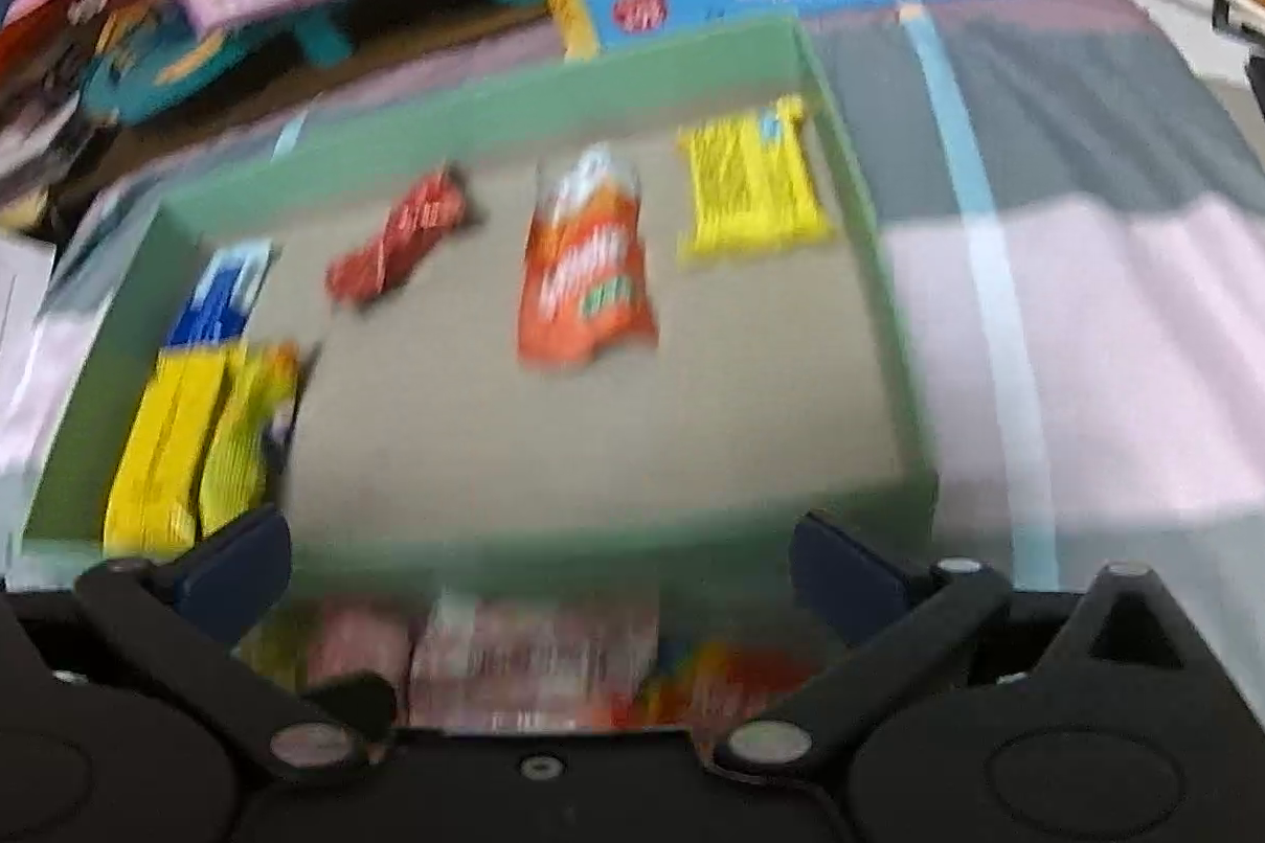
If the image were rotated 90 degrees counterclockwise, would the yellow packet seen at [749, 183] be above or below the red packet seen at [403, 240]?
Above
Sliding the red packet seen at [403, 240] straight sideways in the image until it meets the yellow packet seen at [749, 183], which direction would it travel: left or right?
Right
